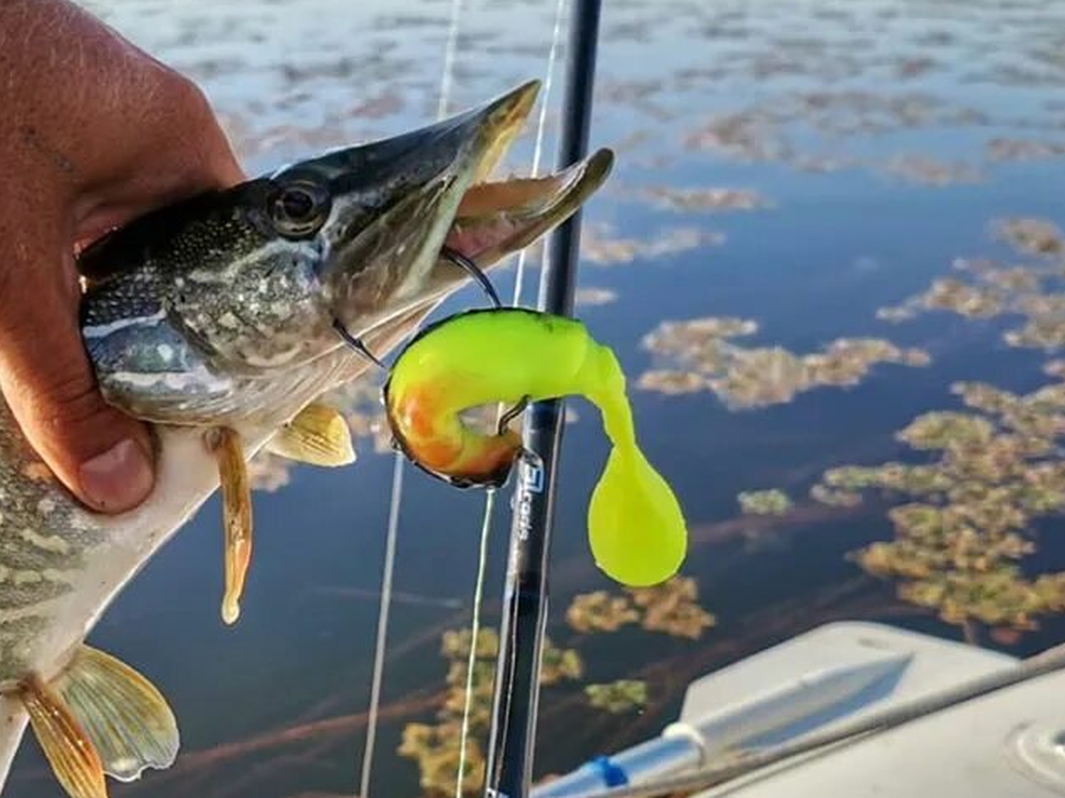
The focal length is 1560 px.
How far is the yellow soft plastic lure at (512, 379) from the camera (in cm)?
28.9
